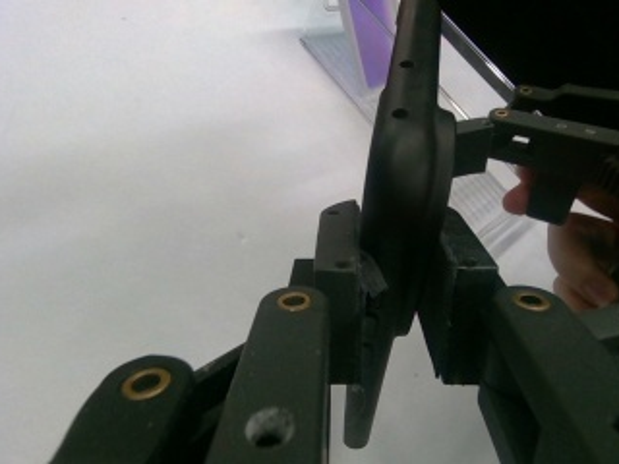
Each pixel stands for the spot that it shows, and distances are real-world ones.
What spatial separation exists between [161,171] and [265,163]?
0.233 ft

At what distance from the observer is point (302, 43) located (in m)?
0.39

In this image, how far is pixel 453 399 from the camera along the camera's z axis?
0.855 ft

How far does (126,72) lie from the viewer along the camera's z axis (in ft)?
0.99

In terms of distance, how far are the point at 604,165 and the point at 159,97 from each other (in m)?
0.27

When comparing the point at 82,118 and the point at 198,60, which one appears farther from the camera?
the point at 198,60

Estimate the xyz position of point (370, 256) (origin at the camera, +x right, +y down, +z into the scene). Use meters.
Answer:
(0.013, 0.005, 0.088)

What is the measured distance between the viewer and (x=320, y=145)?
13.13 inches

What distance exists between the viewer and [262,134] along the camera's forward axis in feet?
1.04

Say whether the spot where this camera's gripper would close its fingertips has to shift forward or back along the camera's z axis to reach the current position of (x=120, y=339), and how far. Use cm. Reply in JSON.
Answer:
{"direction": "forward", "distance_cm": 10.1}

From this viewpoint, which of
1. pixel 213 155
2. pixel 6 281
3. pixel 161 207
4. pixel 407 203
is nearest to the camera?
pixel 407 203

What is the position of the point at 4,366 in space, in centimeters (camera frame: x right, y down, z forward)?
(-13.1, 5.8, 19.1)

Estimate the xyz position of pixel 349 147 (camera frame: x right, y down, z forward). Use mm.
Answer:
(33, -69, 345)

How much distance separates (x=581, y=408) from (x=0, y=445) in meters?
0.21

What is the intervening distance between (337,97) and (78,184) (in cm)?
22.1

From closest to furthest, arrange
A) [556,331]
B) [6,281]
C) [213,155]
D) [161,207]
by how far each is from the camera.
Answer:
[556,331] < [6,281] < [161,207] < [213,155]

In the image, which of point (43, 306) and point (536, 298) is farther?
point (43, 306)

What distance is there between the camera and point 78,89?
0.913 feet

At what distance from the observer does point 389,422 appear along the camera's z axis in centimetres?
23.8

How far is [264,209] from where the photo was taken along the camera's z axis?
283 millimetres

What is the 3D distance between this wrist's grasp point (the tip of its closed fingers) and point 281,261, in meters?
0.16

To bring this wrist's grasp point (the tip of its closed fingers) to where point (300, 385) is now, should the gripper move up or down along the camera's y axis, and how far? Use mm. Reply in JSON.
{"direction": "down", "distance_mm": 18}

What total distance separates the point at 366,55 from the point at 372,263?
32.8 cm

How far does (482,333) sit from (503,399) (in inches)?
0.48

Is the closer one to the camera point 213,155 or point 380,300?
point 380,300

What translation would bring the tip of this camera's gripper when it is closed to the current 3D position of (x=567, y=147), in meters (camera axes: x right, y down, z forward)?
(0.081, -0.035, 0.044)

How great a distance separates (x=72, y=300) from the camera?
0.21m
